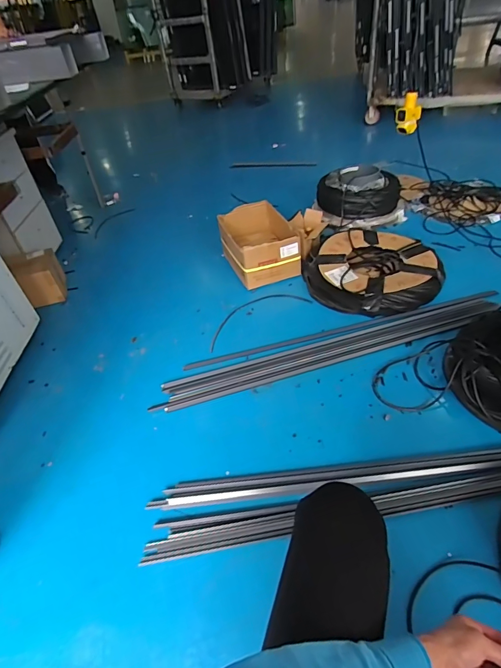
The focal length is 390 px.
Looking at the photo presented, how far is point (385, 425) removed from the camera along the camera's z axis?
1138 millimetres

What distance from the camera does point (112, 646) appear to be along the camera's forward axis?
2.673ft

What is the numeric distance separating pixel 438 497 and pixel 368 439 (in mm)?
223

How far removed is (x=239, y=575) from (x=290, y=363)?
69.4 cm

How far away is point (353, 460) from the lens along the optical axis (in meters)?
1.084

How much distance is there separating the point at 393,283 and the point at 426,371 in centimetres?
34.8

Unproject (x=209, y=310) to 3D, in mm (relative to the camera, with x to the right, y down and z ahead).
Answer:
(-164, -94, 1585)

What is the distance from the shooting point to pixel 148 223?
2.284m

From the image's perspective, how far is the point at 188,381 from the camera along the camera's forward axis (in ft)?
4.292

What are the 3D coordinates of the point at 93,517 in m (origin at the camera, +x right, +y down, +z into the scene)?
(-0.401, 0.470, 0.999)

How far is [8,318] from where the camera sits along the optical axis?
1.399 meters

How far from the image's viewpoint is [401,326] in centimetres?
142.1

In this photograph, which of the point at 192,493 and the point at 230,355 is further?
the point at 230,355

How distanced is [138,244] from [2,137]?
72.9 cm

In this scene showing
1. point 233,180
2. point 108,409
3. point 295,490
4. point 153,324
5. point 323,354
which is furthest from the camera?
point 233,180

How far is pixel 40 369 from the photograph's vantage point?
4.675ft

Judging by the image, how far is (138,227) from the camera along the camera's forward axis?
2271mm

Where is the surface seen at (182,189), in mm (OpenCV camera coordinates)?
(-433, -928, 2512)

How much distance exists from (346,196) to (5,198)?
4.753ft

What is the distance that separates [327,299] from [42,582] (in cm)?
121.3

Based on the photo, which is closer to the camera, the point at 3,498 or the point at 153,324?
the point at 3,498

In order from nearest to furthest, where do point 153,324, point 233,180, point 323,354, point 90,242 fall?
point 323,354 → point 153,324 → point 90,242 → point 233,180

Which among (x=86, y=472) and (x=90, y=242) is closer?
(x=86, y=472)
